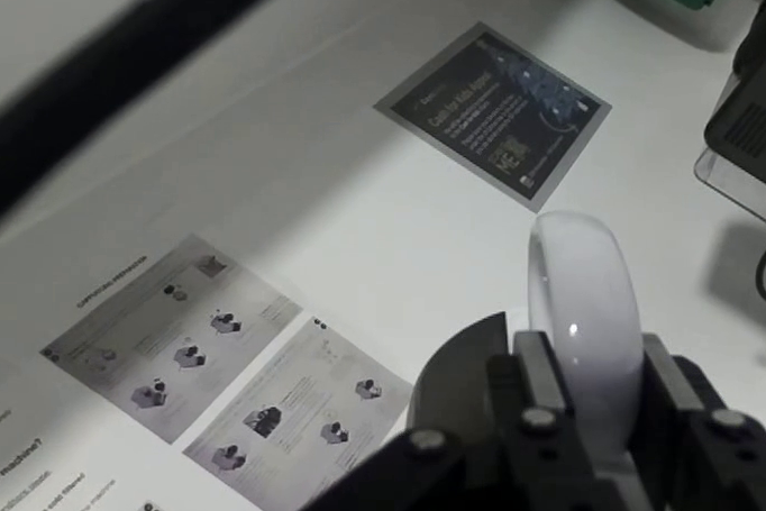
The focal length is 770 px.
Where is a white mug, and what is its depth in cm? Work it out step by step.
Pixel: (580, 285)
Opposite edges: (552, 342), (640, 324)
Apparent size = sqrt((640 - 552)^2 + (342 - 324)^2) = 90 px
Real size ≈ 1.9 cm
Distance = focal length * real size / apparent size = 770 * 1.9 / 90 = 16.3 cm
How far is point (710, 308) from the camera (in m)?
0.87
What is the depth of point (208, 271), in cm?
65.4
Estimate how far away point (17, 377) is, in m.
0.54
